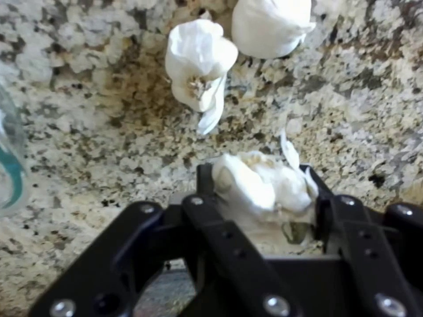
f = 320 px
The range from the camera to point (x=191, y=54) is 18.1 centimeters.
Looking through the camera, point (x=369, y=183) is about 30.5 centimeters away.
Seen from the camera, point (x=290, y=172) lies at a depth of 15.5 centimeters.
